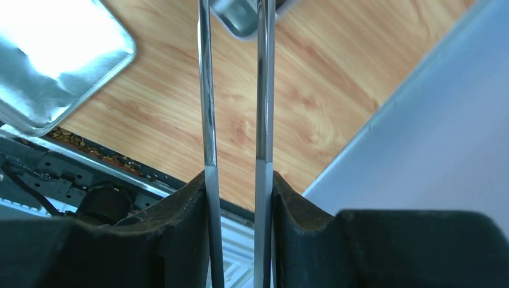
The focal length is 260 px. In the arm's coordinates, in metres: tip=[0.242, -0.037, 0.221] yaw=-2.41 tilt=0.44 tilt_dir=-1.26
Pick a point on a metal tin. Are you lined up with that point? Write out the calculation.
Metal tin: at (68, 47)
Going straight down, the gripper lands at: (218, 83)
Gap right in the picture ≈ -0.164 m
Gap up in the picture ≈ 0.051 m
Picture right, in the arm's axes = (cos(yaw), sin(yaw)) = (cos(-2.41), sin(-2.41)) = (-0.744, -0.668)
Picture up, in the arm's axes = (-sin(yaw), cos(yaw)) = (0.668, -0.744)
Move = gap right × picture right + gap up × picture up = -0.164 × (-0.744, -0.668) + 0.051 × (0.668, -0.744) = (0.156, 0.072) m
New position = tip + move = (0.242, -0.037) + (0.156, 0.072) = (0.398, 0.035) m
Distance to move = √(0.156² + 0.072²) = 0.172 m
Lined up (within 0.02 m)? 0.172 ≥ 0.02, so no
